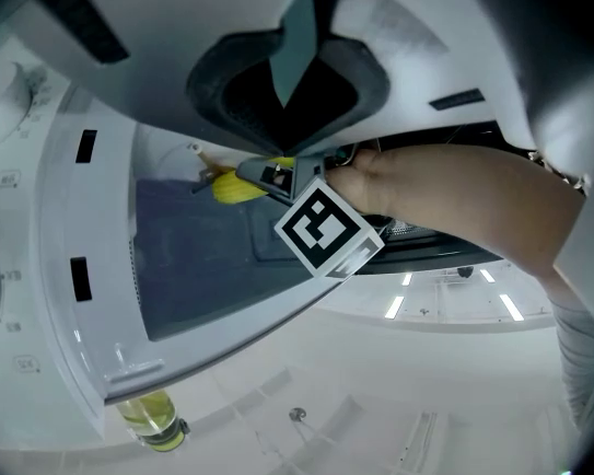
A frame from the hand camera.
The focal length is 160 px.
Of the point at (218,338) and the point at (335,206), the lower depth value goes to the point at (218,338).
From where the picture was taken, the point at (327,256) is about 14 cm away.
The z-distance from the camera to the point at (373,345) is 193 cm.
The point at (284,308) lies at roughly 15 cm from the camera.
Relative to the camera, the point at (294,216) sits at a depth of 15 cm.
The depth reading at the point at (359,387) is 193 cm.
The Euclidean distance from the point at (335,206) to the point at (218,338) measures 14 cm.
